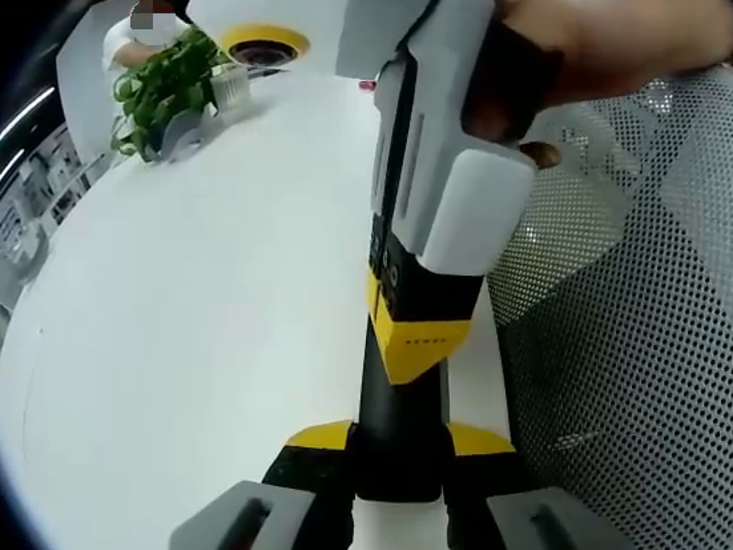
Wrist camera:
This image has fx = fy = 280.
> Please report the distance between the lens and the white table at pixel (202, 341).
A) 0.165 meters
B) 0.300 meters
A
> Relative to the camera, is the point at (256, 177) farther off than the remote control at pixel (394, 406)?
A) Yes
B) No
A
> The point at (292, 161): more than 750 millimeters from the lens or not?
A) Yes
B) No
B
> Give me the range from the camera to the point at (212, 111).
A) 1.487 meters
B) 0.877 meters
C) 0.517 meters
C
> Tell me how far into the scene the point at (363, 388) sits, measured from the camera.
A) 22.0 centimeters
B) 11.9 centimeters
B
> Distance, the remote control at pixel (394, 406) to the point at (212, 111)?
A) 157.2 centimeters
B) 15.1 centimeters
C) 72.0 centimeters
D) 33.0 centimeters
C
